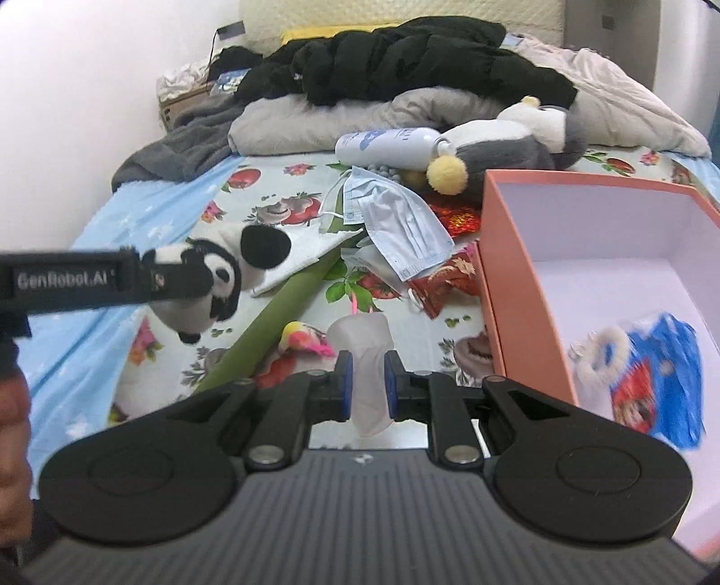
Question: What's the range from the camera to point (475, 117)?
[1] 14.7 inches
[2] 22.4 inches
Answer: 2

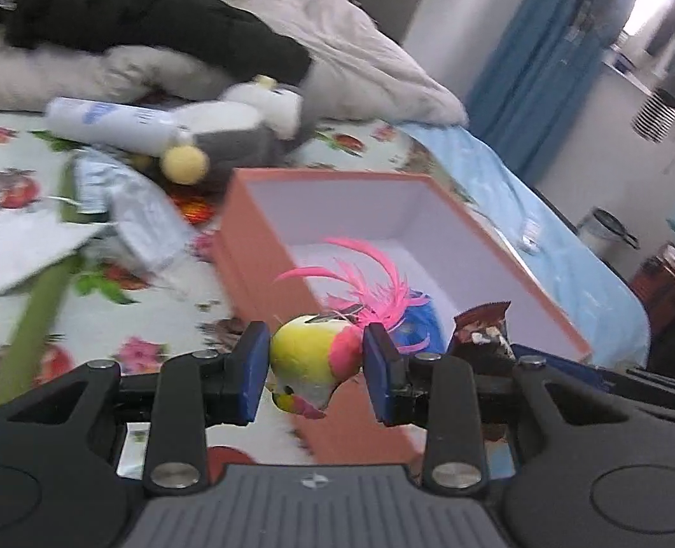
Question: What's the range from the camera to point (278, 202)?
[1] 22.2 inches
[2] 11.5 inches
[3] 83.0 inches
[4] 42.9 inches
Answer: 1

